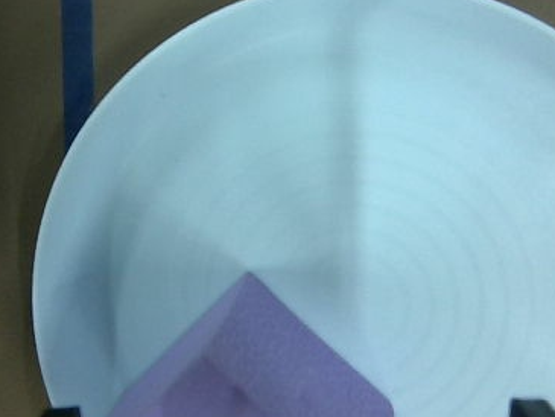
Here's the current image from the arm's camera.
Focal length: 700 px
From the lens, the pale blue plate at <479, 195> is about 21.0 cm away.
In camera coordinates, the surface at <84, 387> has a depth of 22.3 cm.
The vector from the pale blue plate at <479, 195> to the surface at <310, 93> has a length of 5.8 cm.
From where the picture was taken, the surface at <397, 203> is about 21.3 cm away.
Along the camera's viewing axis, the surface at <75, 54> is 21.5 cm out.
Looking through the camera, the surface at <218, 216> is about 21.9 cm away.
